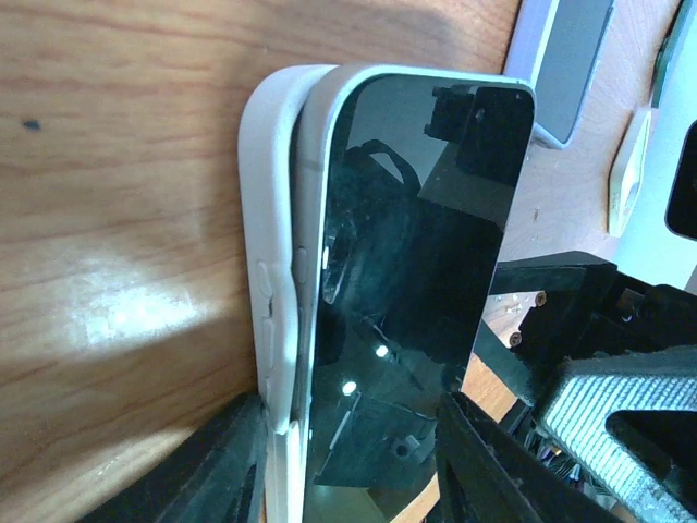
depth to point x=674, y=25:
41.0cm
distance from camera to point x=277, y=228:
7.0cm
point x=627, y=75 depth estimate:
32.5cm
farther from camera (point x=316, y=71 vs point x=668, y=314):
point x=668, y=314
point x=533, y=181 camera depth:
21.2cm
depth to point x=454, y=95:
8.1cm
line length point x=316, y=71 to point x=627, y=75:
35.7cm
